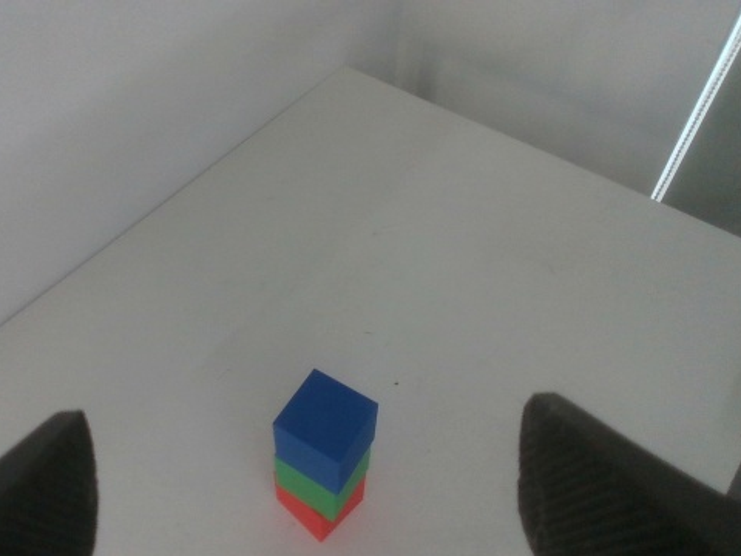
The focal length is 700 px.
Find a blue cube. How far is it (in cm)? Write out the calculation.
Pixel: (328, 417)
Edges: (298, 471), (349, 390)
Apparent size = √((349 - 298)² + (471 - 390)²) = 96 px
True size ≈ 6.8 cm
Depth = focal length · true size / apparent size = 700 · 6.8 / 96 = 49.6 cm
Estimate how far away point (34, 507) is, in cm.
9.4
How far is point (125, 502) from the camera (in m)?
0.582
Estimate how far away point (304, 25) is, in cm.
83.9
